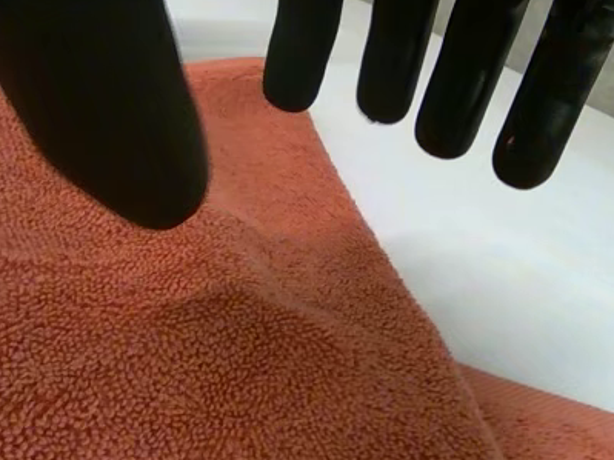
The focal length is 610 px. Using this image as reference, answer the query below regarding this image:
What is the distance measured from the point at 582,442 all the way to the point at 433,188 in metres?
0.17

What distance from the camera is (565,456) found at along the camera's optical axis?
16.7 centimetres

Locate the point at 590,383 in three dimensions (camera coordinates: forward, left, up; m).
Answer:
(0.216, -0.101, -0.055)

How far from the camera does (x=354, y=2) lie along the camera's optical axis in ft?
2.56

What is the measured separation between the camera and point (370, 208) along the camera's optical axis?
11.35 inches

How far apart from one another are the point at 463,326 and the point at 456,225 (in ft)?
0.26

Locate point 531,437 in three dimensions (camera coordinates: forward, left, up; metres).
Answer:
(0.172, -0.064, -0.059)

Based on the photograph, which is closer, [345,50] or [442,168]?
[442,168]

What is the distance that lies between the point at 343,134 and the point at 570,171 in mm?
165

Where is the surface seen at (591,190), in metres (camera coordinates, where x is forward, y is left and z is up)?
(0.385, -0.185, 0.026)

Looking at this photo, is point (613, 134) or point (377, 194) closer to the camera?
point (377, 194)

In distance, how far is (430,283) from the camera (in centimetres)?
24.7

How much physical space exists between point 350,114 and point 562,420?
251mm

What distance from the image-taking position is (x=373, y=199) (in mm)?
297

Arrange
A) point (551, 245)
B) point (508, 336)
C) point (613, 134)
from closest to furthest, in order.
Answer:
1. point (508, 336)
2. point (551, 245)
3. point (613, 134)

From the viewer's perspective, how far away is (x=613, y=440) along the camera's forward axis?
184 mm

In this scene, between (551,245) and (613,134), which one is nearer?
(551,245)

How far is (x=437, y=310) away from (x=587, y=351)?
6.0 cm

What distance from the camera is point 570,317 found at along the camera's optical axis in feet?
0.82

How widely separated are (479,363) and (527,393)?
0.067 ft

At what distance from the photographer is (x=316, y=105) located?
392mm

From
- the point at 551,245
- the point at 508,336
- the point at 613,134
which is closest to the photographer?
the point at 508,336

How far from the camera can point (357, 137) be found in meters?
0.36
